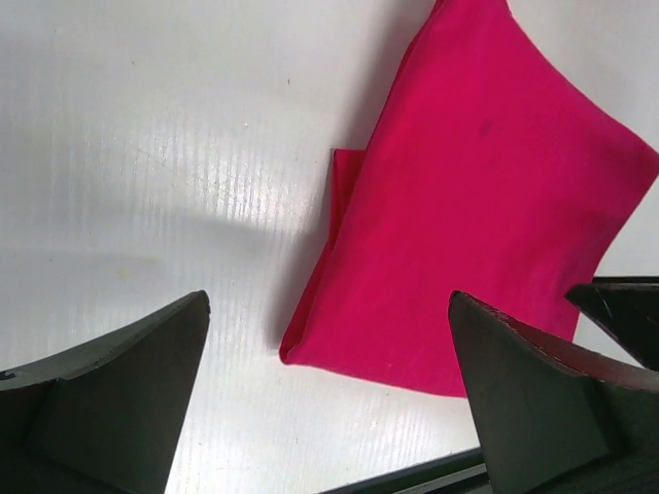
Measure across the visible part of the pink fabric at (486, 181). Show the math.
Physical size ≈ 23.0 cm
Edge pixels: (382, 381), (548, 63)
Apparent size = sqrt((548 - 382)^2 + (381 - 63)^2) = 359 px
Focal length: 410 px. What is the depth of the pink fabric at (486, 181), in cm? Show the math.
Distance from the camera = focal length * physical size / apparent size = 410 * 23.0 / 359 = 26.3 cm
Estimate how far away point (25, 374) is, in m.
0.076
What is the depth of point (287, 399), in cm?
22.9
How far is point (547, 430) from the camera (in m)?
0.082
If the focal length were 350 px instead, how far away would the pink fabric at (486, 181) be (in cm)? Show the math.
Distance from the camera = focal length * physical size / apparent size = 350 * 23.0 / 359 = 22.4 cm
